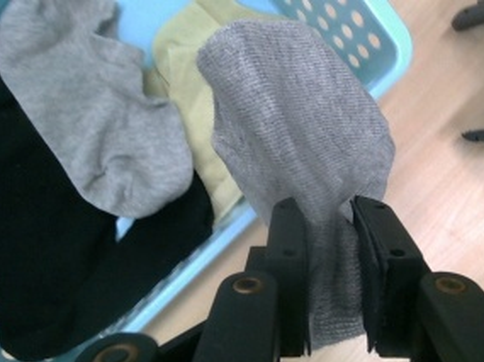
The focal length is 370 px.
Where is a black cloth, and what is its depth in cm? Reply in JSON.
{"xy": [70, 276], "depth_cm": 24.0}
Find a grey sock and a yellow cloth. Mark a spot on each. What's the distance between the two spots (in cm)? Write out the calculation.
Grey sock: pixel (109, 130), depth ≈ 23.2 cm
Yellow cloth: pixel (175, 80), depth ≈ 23.7 cm
Offset in the image plane ≈ 5.2 cm
Depth offset = 23.7 - 23.2 = 0.5 cm
Total distance = sqrt(offset in the image plane^2 + depth offset^2) = sqrt(5.2^2 + 0.5^2) = 5.2 cm
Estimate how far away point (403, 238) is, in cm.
8.4
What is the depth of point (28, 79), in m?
0.212
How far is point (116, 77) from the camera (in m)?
0.221
